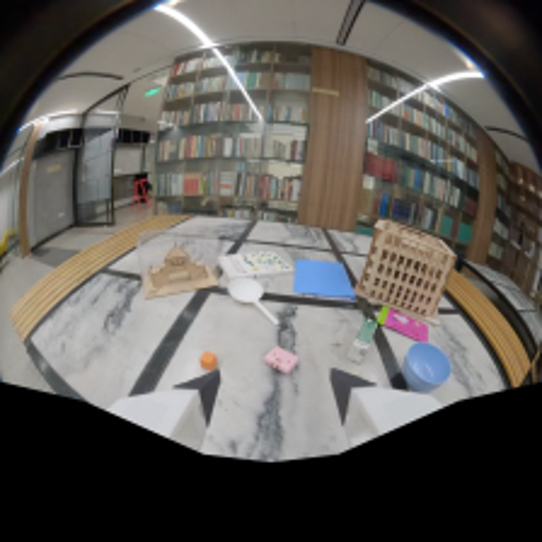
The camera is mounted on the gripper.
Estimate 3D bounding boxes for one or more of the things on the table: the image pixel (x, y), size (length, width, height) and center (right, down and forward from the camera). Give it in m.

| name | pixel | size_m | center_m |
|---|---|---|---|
| orange cube | [209, 361] | [0.031, 0.020, 0.034] | [-0.132, 0.201, 0.413] |
| pink block | [279, 359] | [0.066, 0.045, 0.024] | [0.023, 0.205, 0.445] |

